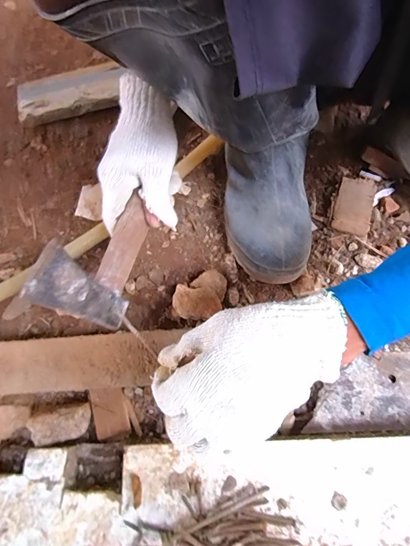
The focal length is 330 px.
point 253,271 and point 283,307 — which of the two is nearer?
point 283,307

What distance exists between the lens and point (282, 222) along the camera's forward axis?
391mm

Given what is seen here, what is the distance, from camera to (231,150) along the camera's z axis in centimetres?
44.8

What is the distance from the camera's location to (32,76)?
567 mm

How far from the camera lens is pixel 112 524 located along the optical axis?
29.9 cm

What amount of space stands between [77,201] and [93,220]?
0.039m

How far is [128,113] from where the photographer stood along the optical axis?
0.343m

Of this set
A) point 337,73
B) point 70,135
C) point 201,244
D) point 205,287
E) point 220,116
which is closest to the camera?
point 337,73

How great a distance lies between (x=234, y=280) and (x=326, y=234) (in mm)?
145

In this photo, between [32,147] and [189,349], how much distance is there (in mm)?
440

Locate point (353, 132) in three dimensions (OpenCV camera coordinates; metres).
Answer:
(0.220, -0.208, 0.488)

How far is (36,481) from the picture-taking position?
31.6 cm

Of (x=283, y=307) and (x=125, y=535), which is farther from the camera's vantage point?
(x=125, y=535)

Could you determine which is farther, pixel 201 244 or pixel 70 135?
pixel 70 135

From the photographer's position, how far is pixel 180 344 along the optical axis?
0.281 metres

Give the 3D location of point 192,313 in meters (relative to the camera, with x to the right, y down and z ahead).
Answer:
(-0.014, 0.047, 0.386)

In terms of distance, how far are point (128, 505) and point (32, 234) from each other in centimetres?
36.0

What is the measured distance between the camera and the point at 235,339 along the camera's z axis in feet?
0.791

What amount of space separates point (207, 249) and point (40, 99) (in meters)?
0.366

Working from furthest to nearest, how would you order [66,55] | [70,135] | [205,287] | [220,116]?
[66,55] > [70,135] > [205,287] > [220,116]

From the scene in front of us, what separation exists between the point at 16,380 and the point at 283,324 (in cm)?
29.2

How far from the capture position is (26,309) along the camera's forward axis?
42.1 cm

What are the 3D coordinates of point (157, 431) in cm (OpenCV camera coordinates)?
(-5.3, 17.8, 37.2)
